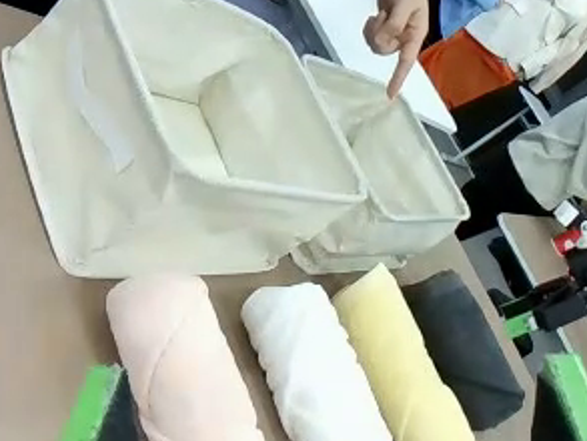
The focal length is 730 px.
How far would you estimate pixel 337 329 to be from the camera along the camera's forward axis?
0.636 m

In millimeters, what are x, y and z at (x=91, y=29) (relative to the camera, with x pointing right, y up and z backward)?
(-153, 142, -520)

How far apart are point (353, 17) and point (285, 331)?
44.21 inches

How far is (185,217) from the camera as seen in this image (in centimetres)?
51.8

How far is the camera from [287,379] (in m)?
0.598

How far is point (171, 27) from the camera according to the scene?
649 mm

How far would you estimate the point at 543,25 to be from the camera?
9.076 feet

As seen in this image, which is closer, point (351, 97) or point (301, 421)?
point (301, 421)

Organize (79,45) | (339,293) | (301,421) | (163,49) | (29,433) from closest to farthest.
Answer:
(29,433) < (79,45) < (301,421) < (163,49) < (339,293)

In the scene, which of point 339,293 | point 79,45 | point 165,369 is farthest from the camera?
point 339,293

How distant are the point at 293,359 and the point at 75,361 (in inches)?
7.59

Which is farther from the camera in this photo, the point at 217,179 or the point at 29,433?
the point at 217,179

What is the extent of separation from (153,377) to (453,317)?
0.506m

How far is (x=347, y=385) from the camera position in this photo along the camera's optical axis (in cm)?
60.2

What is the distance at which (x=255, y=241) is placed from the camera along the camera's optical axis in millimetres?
634

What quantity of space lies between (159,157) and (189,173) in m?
0.024

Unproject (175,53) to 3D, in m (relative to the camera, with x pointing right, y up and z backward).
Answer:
(-0.115, 0.160, -0.683)

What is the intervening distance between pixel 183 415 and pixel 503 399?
0.525 meters

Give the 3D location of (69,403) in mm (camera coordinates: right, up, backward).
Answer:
(-147, -121, -453)

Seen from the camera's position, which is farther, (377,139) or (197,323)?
(377,139)

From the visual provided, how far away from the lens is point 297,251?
79.3 centimetres

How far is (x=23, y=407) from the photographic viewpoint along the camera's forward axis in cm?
42.4
